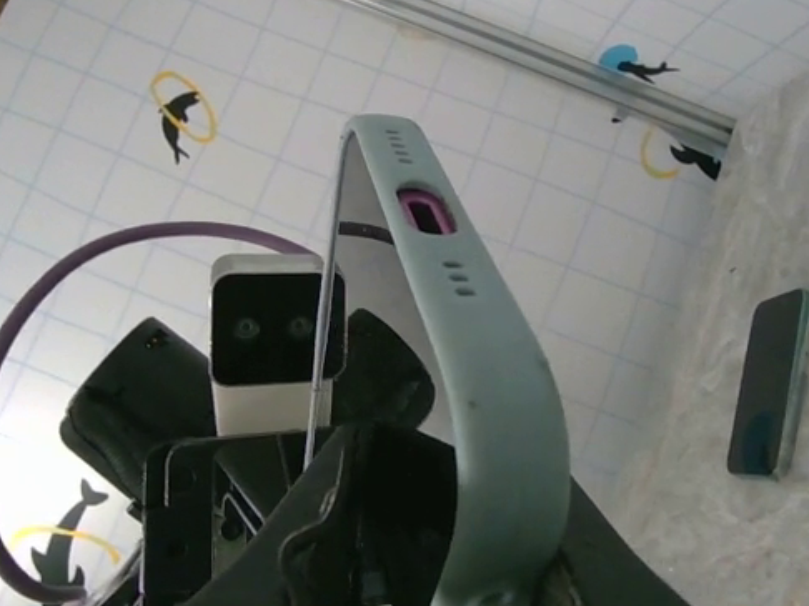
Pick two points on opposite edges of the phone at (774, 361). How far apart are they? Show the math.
True span ≈ 14.4 cm
Opposite edges: (756, 476), (786, 294)
Span in the image = √((786 − 756)² + (476 − 294)²) = 184 px
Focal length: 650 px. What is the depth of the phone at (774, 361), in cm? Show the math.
Depth = focal length × true span ÷ span in the image = 650 × 14.4 ÷ 184 = 50.9 cm
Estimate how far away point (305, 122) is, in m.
0.85
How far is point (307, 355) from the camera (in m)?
0.23
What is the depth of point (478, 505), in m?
0.07
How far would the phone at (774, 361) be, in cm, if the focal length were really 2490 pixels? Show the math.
Depth = focal length × true span ÷ span in the image = 2490 × 14.4 ÷ 184 = 194.9 cm
